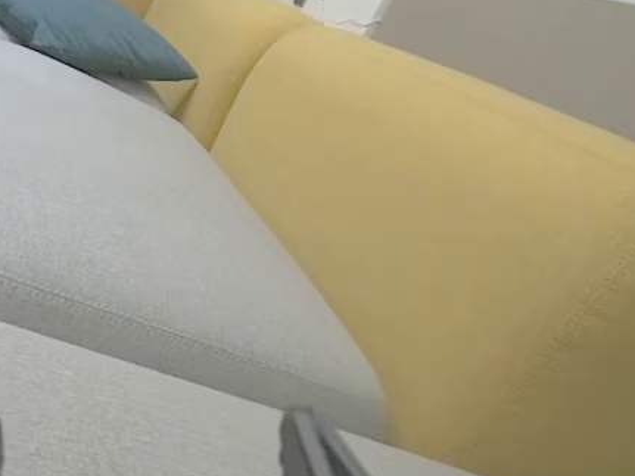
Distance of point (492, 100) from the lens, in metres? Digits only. 1.07
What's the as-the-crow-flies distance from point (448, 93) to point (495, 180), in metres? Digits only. 0.25
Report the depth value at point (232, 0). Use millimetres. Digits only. 2036
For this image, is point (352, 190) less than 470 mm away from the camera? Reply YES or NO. NO.
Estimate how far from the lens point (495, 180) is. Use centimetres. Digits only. 92
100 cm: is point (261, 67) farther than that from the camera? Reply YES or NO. YES.
